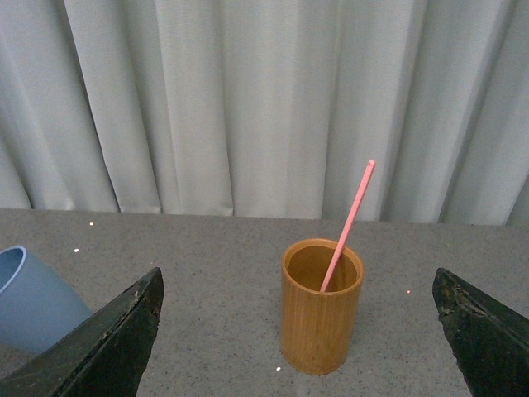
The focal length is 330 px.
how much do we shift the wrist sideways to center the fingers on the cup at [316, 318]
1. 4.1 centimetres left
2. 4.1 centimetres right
2.
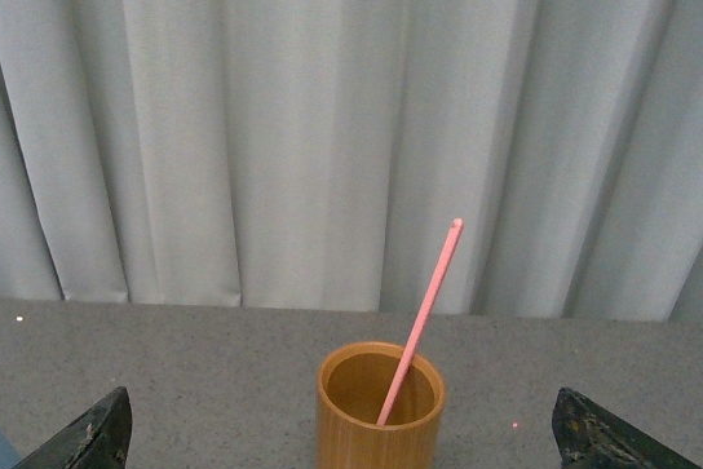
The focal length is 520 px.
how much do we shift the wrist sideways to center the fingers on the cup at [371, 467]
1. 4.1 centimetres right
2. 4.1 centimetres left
1.
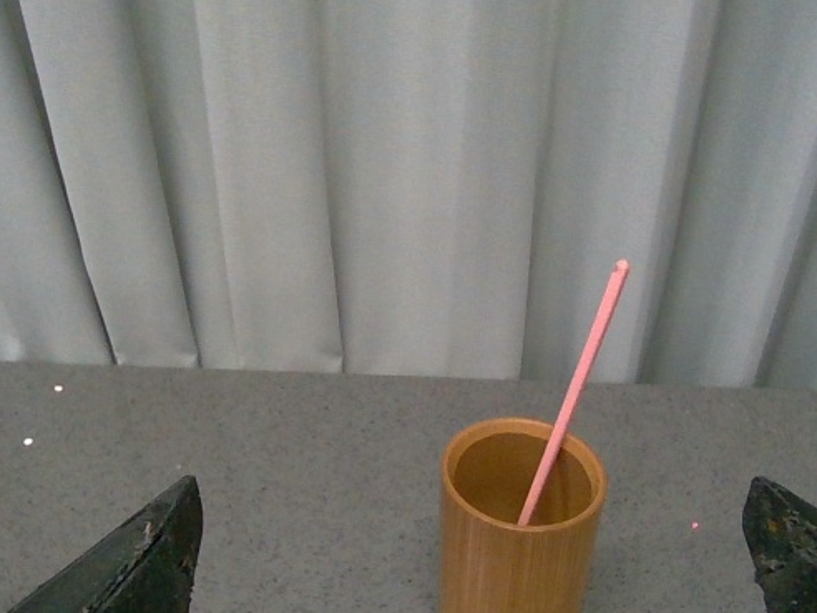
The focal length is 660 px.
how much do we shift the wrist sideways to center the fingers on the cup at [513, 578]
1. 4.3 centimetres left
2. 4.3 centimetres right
2.
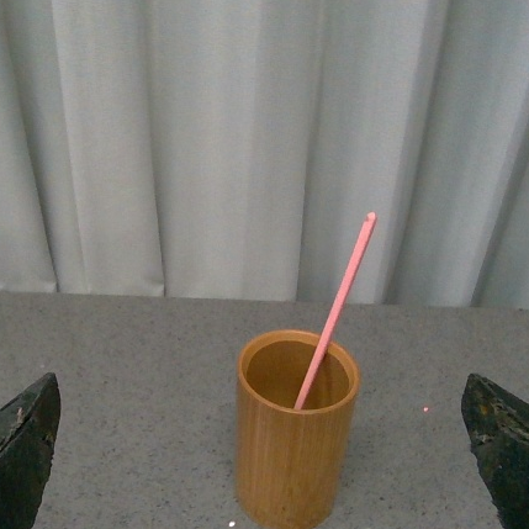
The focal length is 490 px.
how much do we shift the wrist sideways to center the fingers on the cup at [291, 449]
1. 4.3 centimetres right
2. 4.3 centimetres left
1.
